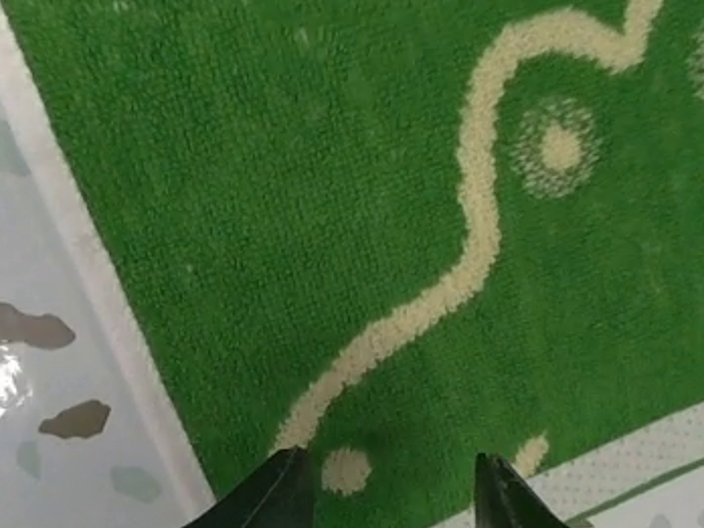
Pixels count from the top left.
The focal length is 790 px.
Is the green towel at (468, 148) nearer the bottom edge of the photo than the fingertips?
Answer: No.
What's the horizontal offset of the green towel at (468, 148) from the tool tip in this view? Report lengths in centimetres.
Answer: Approximately 1.6 cm to the right.
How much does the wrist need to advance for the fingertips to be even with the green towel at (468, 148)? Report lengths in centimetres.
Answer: Something like 5.5 cm.
